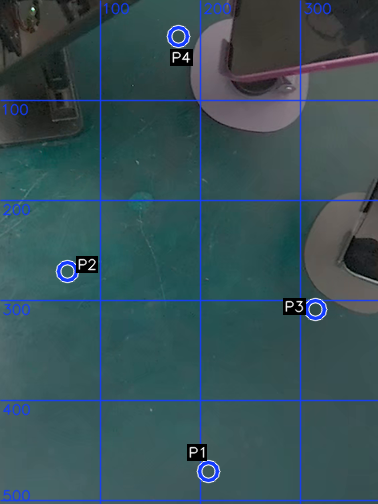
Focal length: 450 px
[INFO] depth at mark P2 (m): 0.284
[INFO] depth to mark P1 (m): 0.299
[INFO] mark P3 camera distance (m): 0.314
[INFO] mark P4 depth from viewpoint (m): 0.299
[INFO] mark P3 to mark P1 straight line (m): 0.118
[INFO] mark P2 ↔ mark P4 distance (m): 0.174
